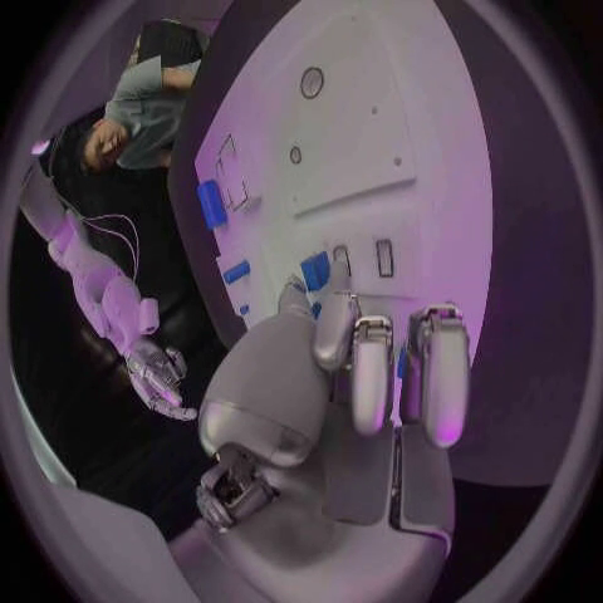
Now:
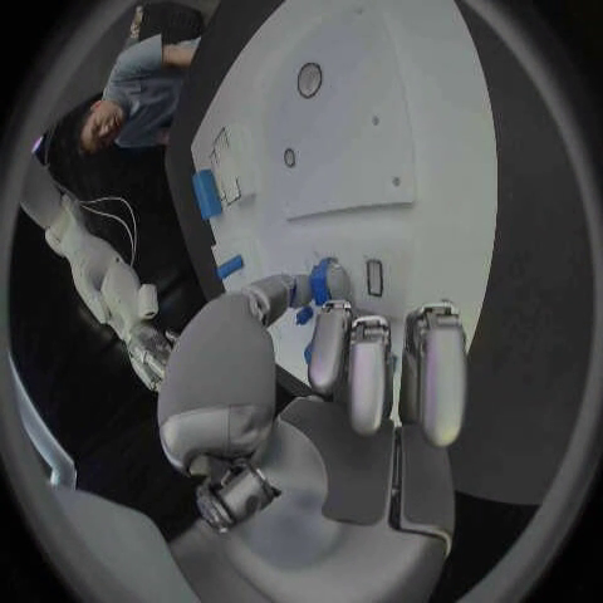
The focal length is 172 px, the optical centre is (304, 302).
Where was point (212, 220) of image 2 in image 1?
[216, 230]
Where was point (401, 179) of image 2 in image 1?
[402, 158]
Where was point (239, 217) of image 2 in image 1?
[244, 223]
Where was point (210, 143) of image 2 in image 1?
[215, 153]
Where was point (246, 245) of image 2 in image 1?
[252, 249]
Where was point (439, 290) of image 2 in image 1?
[447, 261]
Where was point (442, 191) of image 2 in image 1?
[440, 166]
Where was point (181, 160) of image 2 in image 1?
[184, 176]
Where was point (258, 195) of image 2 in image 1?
[264, 197]
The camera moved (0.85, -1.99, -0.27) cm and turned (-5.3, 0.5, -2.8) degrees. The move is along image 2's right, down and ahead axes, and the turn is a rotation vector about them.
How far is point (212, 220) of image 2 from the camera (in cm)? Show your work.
In image 1: (216, 230)
Lens distortion: too large to triangulate
Estimated depth ≈ 27.7 cm
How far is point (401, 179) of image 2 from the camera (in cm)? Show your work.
In image 1: (402, 158)
Lens distortion: too large to triangulate
Estimated depth ≈ 7.9 cm
